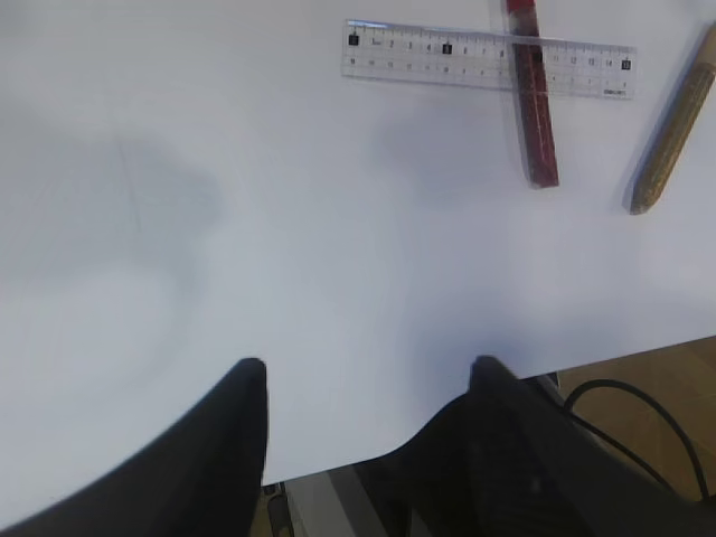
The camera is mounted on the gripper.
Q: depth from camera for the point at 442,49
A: About 12.0in.
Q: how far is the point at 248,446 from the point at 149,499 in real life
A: I'd say 1.3in.
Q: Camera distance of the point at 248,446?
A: The depth is 4.0in.
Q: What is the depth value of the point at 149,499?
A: Close to 2.7in.
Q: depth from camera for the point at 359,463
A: About 12.4in.
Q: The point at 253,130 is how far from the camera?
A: The point at 253,130 sits about 11.3in away.
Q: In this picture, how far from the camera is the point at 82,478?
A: The camera is 10.9in from the point at 82,478.
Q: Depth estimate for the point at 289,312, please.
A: Estimated at 11.6in.
